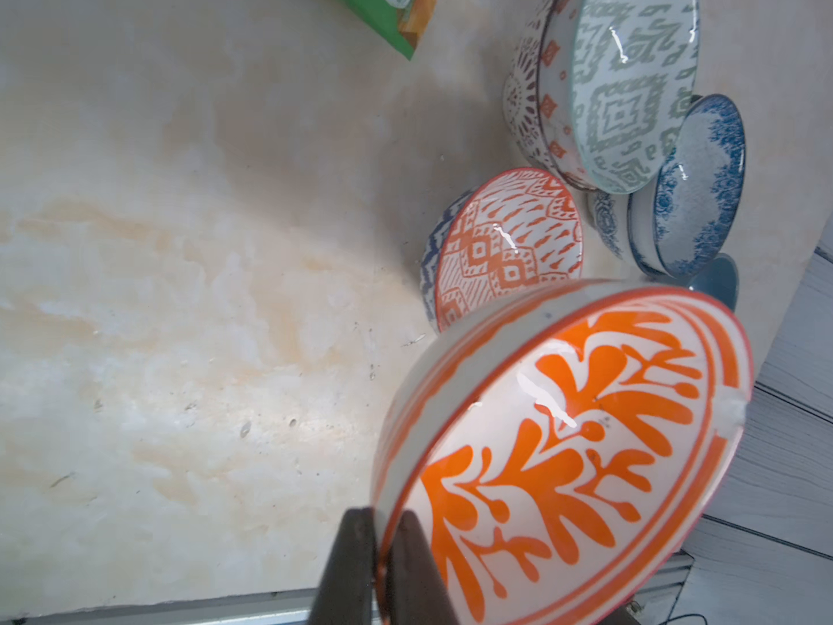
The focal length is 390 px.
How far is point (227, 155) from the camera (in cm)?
19.6
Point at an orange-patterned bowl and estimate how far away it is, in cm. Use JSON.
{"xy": [567, 415], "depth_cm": 14.8}
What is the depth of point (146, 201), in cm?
18.5
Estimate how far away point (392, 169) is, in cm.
23.9
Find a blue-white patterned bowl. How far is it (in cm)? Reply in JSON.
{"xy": [685, 207], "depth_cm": 30.4}
